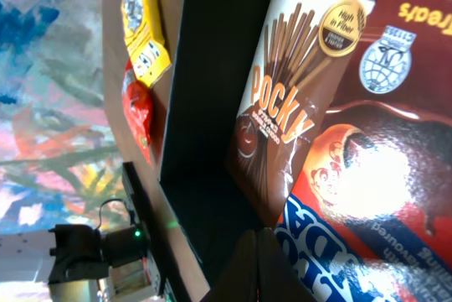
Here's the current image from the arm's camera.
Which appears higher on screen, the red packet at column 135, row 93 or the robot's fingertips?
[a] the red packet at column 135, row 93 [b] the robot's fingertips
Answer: [a]
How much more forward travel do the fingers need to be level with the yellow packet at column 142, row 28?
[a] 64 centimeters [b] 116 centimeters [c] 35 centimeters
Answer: [c]
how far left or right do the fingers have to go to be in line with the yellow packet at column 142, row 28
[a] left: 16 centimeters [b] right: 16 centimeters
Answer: [a]
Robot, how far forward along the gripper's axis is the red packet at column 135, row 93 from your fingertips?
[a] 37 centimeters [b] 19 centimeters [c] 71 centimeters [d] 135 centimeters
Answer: [a]
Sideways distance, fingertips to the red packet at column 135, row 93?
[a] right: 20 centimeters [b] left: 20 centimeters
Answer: [b]
